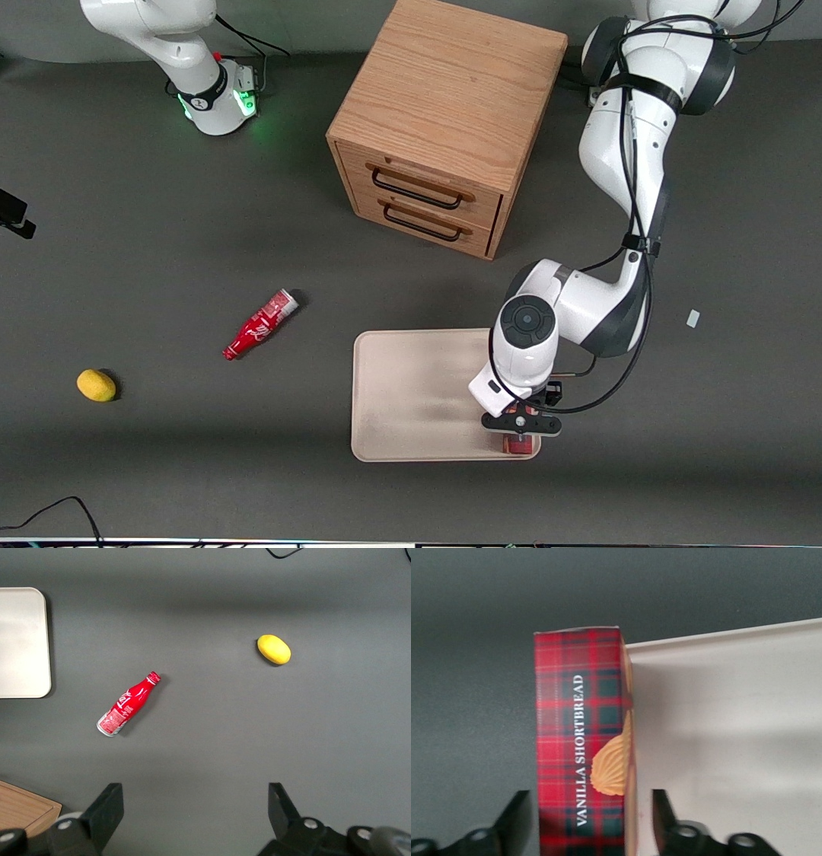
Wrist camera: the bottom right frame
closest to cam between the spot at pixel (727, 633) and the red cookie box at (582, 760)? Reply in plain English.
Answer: When the spot at pixel (727, 633) and the red cookie box at (582, 760) are compared by distance to the camera, the closer is the red cookie box at (582, 760).
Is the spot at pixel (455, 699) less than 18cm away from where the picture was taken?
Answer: No
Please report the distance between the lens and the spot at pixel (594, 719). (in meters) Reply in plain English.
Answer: The depth of the spot at pixel (594, 719) is 0.134m.
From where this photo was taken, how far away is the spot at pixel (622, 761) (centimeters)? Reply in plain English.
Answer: From the viewpoint of this photo, the spot at pixel (622, 761) is 13.2cm away.
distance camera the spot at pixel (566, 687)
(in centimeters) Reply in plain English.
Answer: From the viewpoint of this photo, the spot at pixel (566, 687) is 13.6cm away.
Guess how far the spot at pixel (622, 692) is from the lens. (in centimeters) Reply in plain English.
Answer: In camera coordinates, the spot at pixel (622, 692) has a depth of 13.5cm.
